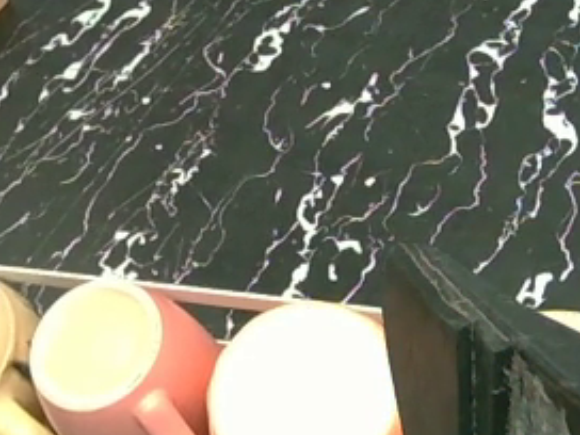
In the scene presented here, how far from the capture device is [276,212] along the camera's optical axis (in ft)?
1.770

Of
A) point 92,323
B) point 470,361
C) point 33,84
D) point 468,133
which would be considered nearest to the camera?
point 470,361

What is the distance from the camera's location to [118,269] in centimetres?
54.0

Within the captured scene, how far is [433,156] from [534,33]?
0.122 meters

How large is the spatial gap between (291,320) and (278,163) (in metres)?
0.234

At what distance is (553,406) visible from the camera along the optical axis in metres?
0.089

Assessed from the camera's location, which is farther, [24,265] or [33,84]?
[33,84]

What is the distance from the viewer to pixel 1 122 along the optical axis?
63.9 centimetres

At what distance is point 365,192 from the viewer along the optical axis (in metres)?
0.533

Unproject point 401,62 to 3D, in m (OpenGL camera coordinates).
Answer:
(0.077, 0.108, -0.586)

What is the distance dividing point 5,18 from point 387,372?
0.534 meters

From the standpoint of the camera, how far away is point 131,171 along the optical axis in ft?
1.912

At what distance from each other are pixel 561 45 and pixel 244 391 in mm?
358

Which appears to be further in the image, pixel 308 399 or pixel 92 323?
pixel 92 323

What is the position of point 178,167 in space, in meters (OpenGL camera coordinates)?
(-0.078, 0.035, -0.576)

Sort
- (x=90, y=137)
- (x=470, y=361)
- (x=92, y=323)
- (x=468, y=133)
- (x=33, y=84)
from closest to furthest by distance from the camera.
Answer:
(x=470, y=361) < (x=92, y=323) < (x=468, y=133) < (x=90, y=137) < (x=33, y=84)

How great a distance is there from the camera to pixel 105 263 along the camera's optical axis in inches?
21.46

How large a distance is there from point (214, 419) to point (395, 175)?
0.827 ft

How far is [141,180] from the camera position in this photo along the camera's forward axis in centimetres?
57.7

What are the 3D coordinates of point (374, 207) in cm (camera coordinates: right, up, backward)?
(5.2, 0.7, -52.6)

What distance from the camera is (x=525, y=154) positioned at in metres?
0.524

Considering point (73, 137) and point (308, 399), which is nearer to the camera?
point (308, 399)

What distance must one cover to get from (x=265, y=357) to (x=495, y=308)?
0.225m
